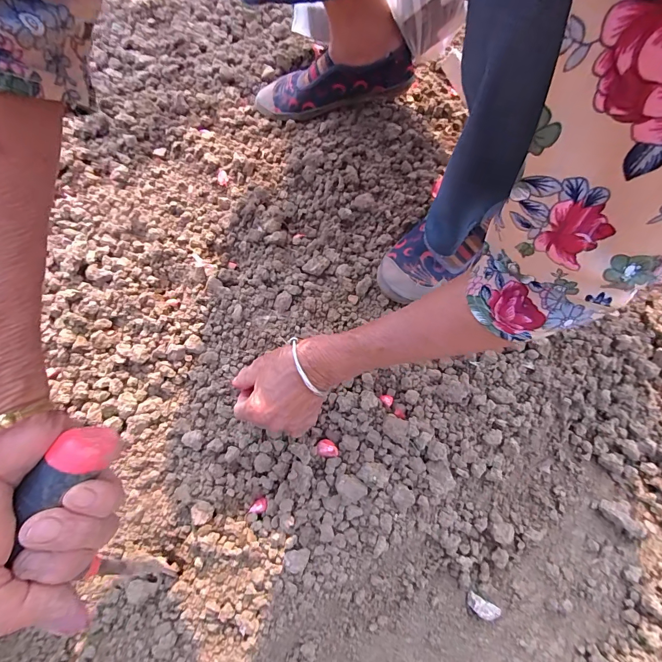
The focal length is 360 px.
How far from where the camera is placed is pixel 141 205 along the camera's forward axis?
50.2cm

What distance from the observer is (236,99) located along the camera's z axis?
0.568 meters

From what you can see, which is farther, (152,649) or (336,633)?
(336,633)

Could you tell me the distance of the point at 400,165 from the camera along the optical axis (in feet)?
1.761

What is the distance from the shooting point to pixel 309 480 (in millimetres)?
400

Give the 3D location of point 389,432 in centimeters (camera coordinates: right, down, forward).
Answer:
(6.6, 11.6, 40.8)

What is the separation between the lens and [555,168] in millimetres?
155

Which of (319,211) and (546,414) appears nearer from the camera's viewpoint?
(546,414)

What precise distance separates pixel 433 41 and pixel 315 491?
23.82 inches

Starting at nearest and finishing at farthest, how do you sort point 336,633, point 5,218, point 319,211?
point 5,218 < point 336,633 < point 319,211

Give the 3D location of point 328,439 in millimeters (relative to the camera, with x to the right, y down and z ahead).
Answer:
(-3, 131, 436)

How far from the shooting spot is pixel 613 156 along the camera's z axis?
145 millimetres

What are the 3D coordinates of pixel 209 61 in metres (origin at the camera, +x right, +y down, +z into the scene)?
(-0.200, -0.442, 0.592)

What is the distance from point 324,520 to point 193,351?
0.252 m

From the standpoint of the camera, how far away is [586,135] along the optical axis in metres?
0.142

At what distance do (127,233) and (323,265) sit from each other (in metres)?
0.269

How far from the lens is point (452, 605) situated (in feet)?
1.372

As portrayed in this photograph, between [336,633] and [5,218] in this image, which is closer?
[5,218]

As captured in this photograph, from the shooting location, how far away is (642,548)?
0.444m

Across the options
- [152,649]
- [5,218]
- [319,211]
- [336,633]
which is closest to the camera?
[5,218]

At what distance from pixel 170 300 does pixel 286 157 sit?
0.890 ft

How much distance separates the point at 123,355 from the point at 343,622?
0.397m

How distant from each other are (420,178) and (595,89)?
0.426 m
